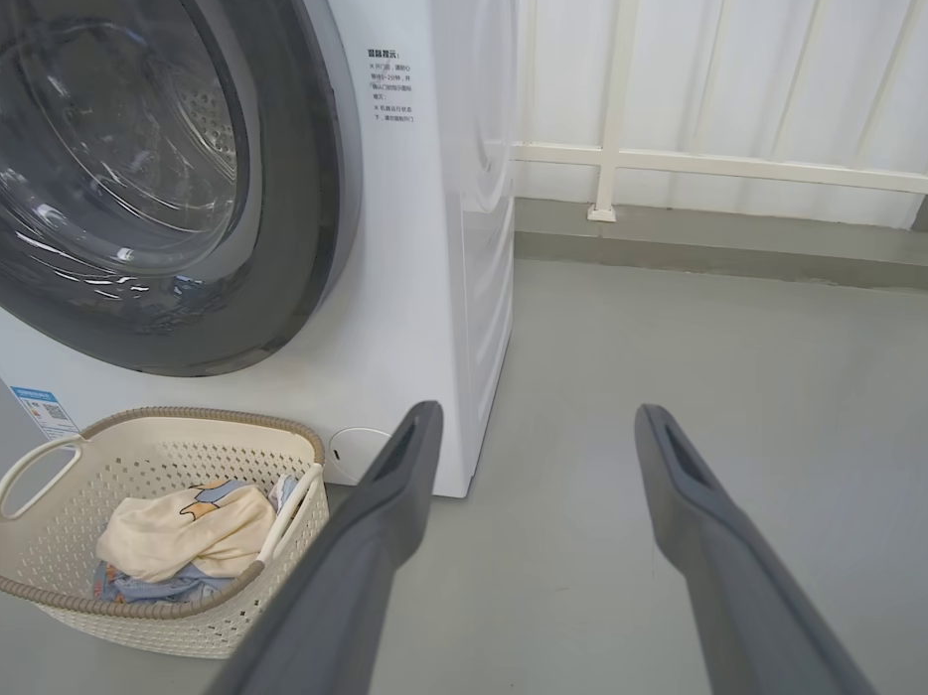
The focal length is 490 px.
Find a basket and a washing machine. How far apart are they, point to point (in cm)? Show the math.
Basket: pixel (154, 450), depth ≈ 55.0 cm
Washing machine: pixel (199, 155), depth ≈ 42.9 cm
Gap across the image ≈ 32.1 cm
Depth gap = 55.0 - 42.9 = 12.1 cm
Total distance = √(gap across the image² + depth gap²) = √(32.1² + 12.1²) = 34.3 cm
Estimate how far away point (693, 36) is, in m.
1.04
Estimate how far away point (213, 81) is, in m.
0.38
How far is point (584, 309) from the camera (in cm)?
101.1
